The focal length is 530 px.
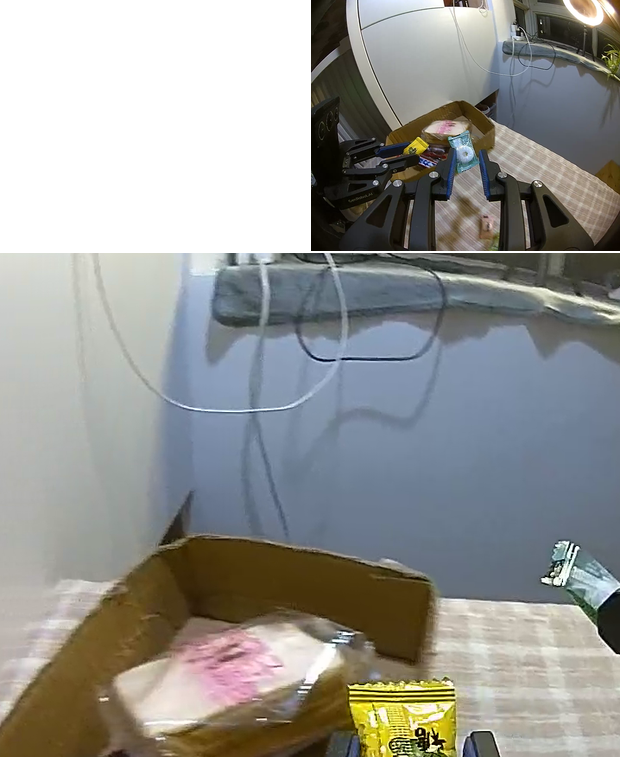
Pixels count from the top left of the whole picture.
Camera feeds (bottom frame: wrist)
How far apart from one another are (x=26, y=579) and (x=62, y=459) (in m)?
0.108

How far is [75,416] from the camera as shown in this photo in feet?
1.448

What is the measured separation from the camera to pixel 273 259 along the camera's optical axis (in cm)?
76.9

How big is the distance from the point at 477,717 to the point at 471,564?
56.9cm

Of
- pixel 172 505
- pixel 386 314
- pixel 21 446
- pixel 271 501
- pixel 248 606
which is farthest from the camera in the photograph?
pixel 271 501

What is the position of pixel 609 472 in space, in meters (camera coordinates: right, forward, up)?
(0.442, 0.711, 0.065)

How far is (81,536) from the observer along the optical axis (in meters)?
0.466

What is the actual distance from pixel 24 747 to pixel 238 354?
1.933 ft

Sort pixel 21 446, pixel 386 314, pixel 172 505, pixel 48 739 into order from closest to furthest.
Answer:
pixel 48 739 < pixel 21 446 < pixel 386 314 < pixel 172 505

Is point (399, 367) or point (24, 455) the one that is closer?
point (24, 455)

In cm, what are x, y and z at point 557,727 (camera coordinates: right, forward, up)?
(13.9, 25.8, -12.4)

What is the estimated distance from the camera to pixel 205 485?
80.6 cm

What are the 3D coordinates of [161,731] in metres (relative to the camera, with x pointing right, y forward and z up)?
(-0.062, 0.190, -0.085)

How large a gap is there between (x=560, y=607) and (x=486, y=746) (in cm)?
29.4

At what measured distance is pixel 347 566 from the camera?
0.296 metres

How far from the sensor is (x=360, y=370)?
70.2 centimetres

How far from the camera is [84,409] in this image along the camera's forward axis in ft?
1.499

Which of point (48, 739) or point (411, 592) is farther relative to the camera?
point (411, 592)

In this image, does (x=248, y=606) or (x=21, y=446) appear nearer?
(x=248, y=606)

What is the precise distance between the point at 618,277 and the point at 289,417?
1.041 m

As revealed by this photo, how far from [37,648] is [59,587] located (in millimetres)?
69

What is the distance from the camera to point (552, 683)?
0.287 metres

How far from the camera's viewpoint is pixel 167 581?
321mm
